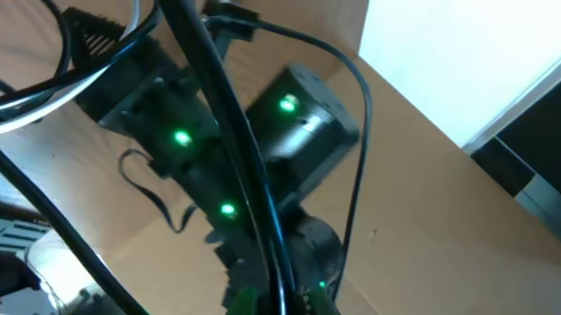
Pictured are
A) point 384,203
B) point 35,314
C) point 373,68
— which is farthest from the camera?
point 373,68

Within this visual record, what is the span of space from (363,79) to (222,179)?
89.9 centimetres

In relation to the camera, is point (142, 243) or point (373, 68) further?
point (373, 68)

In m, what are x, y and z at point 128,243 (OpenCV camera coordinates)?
(-0.367, 0.209, 1.054)

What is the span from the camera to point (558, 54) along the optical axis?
628 mm

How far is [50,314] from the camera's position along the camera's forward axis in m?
0.456

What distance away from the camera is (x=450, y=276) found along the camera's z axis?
3.145 ft

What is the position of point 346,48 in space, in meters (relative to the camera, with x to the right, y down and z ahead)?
(0.159, -0.262, 1.046)

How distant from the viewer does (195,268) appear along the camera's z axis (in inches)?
40.18

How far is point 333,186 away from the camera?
1.050 m

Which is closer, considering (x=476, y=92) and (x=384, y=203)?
(x=476, y=92)

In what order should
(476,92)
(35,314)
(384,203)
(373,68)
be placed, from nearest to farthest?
1. (35,314)
2. (476,92)
3. (384,203)
4. (373,68)

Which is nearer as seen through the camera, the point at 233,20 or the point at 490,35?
the point at 233,20

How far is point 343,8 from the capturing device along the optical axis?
866 mm

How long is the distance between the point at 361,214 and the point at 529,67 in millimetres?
484

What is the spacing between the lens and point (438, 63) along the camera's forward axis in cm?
88.1

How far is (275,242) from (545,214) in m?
1.074

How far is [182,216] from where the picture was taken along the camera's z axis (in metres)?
1.060

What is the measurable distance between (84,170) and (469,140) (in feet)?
2.640

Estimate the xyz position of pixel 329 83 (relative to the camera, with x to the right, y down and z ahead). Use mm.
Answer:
(127, -193, 1131)

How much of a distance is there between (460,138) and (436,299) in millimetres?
374

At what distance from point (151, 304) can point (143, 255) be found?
116 millimetres

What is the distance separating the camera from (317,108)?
0.259 meters
